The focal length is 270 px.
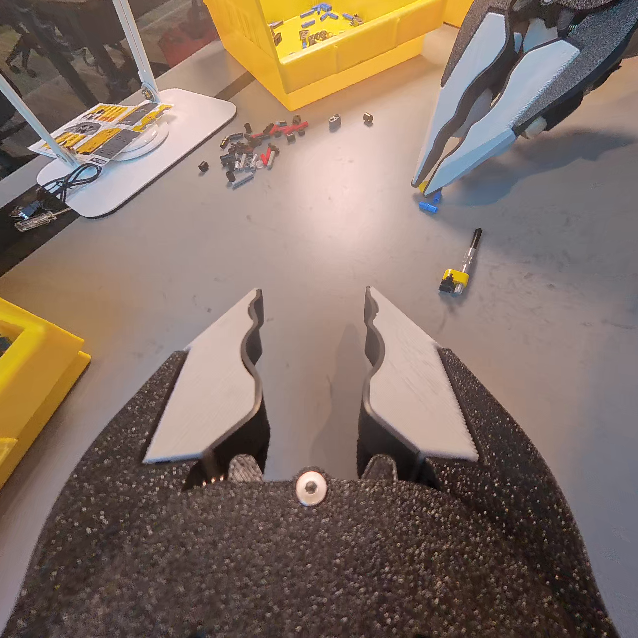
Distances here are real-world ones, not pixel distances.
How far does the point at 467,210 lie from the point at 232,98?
0.344m

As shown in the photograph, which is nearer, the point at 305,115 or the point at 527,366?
the point at 527,366

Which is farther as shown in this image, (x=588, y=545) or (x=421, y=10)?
(x=421, y=10)

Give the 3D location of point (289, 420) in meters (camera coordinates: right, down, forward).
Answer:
(-0.018, 0.061, 0.161)

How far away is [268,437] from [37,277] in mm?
278

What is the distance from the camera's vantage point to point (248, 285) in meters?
0.212

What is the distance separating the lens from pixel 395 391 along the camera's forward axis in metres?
0.077

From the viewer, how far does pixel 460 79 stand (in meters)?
0.185

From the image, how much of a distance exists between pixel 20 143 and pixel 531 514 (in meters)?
3.262

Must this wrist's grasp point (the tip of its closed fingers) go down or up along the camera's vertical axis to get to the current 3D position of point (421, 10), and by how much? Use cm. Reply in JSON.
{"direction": "up", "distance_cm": 31.1}

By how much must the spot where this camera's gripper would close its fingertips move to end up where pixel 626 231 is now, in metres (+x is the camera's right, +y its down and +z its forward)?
(0.212, -0.046, 0.032)

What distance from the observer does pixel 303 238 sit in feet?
0.743

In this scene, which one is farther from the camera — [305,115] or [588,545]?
[305,115]

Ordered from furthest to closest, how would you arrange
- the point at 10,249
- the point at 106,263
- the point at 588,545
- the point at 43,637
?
the point at 10,249 > the point at 106,263 > the point at 588,545 > the point at 43,637

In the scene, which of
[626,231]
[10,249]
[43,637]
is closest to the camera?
[43,637]

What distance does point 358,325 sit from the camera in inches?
7.21

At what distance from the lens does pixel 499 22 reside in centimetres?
16.6

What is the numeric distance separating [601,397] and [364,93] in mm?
367

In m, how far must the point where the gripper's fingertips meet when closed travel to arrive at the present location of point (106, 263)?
0.221

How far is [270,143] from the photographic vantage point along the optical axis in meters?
0.299

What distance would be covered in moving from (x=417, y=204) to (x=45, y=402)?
306mm

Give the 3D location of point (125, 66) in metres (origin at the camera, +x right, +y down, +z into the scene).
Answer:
(-1.324, -1.729, 1.834)

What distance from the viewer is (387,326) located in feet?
0.344

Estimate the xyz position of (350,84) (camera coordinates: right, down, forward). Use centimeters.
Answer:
(3.8, -28.4, 32.4)

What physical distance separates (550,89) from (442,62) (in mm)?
243

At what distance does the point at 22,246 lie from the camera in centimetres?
27.6

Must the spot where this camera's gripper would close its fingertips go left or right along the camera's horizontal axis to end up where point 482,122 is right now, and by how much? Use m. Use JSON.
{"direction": "right", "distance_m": 0.110}
